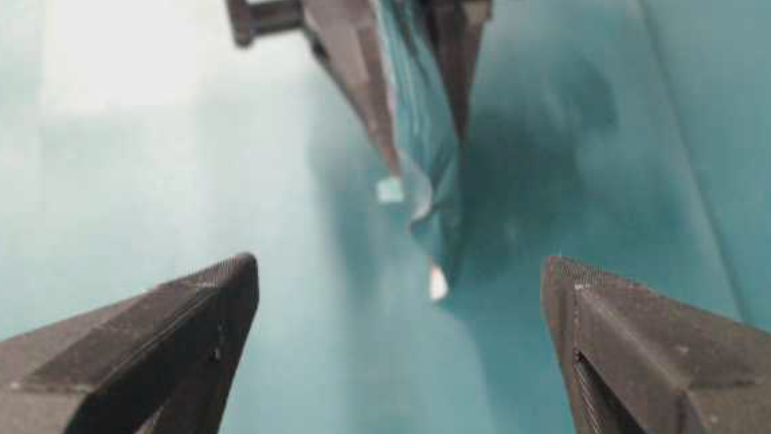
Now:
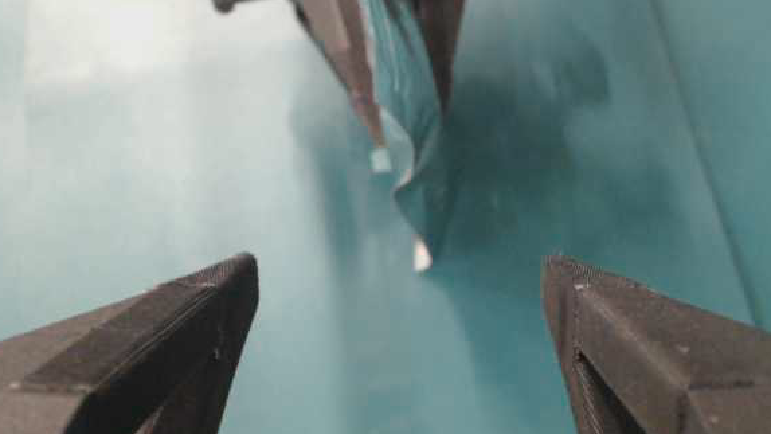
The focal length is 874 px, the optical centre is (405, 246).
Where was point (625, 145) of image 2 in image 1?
[633, 174]
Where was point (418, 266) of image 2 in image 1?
[434, 295]
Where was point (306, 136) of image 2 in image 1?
[320, 166]
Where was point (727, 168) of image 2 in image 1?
[733, 196]
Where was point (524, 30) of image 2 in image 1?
[532, 62]
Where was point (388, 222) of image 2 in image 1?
[402, 250]
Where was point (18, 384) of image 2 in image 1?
on the gripper
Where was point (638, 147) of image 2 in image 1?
[646, 175]
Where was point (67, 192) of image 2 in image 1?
[83, 223]
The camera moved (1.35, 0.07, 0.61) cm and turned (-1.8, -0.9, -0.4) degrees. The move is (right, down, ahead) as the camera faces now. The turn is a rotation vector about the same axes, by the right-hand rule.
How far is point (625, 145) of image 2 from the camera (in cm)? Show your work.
In image 1: (633, 174)
Lens distortion: small
With the camera's turn undone = (633, 174) rotated by (1.8, 0.9, 0.4) degrees = (649, 148)
Parallax in x = 649 - 625 = 24 px
Pixels from centre = 649 - 405 = 244 px
Depth = (focal length * move right - pixels from centre * move ahead) / parallax = (874 * 1.35 - 244 * 0.61) / 24 = (1179.9 - 148.84) / 24 = 1031.06 / 24 = 43.0 cm
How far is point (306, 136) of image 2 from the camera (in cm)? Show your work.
In image 1: (320, 166)
Lens distortion: small
With the camera's turn undone = (320, 166) rotated by (1.8, 0.9, 0.4) degrees = (334, 138)
Parallax in x = 334 - 306 = 28 px
Pixels from centre = 334 - 405 = -71 px
Depth = (focal length * move right - pixels from centre * move ahead) / parallax = (874 * 1.35 - (-71) * 0.61) / 28 = (1179.9 - (-43.31)) / 28 = 1223.21 / 28 = 43.7 cm
